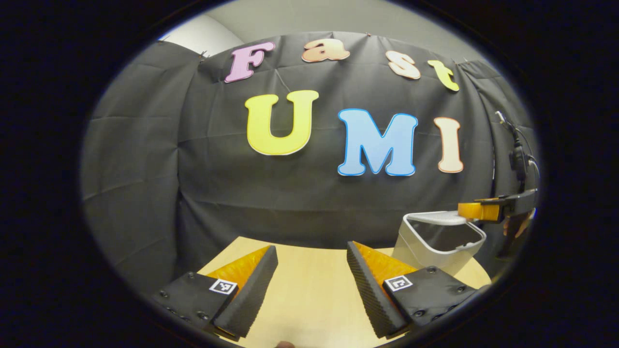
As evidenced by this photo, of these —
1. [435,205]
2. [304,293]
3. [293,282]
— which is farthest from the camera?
[435,205]

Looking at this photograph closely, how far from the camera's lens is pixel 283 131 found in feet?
2.34

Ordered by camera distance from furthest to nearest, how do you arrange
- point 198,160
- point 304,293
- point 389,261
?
point 198,160 → point 304,293 → point 389,261

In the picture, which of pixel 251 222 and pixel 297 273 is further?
pixel 251 222

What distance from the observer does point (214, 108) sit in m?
0.73

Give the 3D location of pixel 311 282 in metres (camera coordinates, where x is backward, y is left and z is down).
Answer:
(-0.448, -0.013, 0.434)

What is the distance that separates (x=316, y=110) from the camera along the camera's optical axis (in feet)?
2.25

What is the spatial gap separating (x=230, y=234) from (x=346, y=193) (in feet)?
2.39

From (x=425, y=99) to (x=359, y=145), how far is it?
0.56 m

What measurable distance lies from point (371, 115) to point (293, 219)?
0.71 metres

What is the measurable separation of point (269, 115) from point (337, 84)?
1.289 ft

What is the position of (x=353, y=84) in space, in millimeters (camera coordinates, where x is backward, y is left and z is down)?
(-643, -233, -547)

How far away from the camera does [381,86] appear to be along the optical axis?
2.044ft

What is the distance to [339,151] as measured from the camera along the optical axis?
69.6 cm

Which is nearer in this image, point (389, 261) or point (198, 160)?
point (389, 261)

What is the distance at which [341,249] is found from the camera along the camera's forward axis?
0.74 m

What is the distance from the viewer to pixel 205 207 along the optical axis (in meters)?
0.80

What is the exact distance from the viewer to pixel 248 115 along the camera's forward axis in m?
0.71

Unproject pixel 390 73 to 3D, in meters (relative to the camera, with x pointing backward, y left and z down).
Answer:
(-0.599, -0.472, -0.678)

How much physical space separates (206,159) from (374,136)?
0.92 metres

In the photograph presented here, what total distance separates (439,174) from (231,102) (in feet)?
4.12

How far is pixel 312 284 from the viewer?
430 mm

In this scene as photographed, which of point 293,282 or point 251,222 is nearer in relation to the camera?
point 293,282
